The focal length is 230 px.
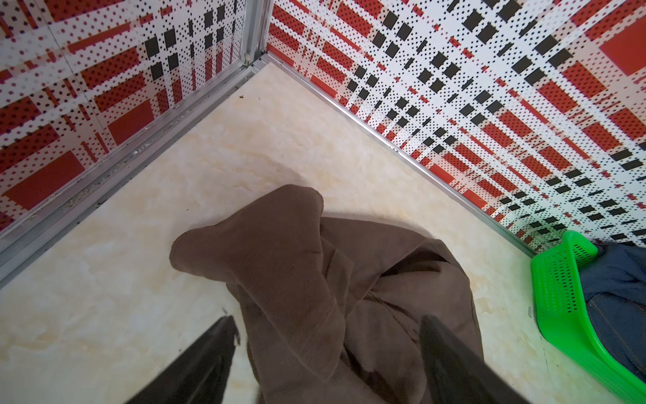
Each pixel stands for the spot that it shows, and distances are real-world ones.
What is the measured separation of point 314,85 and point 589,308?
81.9cm

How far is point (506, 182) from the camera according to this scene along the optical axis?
54.8 centimetres

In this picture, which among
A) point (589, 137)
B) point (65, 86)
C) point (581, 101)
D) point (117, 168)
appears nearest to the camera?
point (65, 86)

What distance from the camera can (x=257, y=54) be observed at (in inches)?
19.46

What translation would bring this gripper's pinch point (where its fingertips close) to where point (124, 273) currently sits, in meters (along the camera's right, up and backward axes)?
(-0.214, -0.022, -0.144)

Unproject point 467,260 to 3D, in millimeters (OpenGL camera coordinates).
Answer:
(297, -119, -477)

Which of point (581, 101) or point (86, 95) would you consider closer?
point (86, 95)

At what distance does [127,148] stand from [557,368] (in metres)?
0.866

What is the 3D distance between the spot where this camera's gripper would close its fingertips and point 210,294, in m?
0.221

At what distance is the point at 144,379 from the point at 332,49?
0.548 metres

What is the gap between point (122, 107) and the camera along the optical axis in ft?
0.990

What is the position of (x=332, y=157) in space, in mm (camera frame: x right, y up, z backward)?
(12, 77, -436)

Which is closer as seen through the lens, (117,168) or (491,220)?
(117,168)

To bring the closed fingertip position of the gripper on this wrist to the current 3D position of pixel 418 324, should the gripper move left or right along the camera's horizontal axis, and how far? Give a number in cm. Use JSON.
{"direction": "right", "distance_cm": 11.9}

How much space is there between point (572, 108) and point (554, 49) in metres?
0.112

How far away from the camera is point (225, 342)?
8.7 cm

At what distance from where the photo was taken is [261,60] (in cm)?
49.4

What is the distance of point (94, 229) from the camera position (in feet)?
0.799

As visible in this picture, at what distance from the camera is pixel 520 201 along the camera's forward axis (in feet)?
1.870

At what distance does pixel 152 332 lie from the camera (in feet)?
0.753

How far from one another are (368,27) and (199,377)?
1.660ft

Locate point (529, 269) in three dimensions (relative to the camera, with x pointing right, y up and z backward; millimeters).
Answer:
(498, -161, -556)

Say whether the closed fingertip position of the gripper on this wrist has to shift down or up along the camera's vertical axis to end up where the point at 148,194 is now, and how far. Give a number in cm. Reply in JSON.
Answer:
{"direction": "up", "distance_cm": 5.7}

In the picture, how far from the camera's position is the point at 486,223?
0.572 meters

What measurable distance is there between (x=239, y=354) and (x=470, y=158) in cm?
58.1

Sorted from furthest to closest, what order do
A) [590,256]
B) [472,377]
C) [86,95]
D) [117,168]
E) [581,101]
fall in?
[590,256] > [581,101] > [117,168] > [86,95] > [472,377]
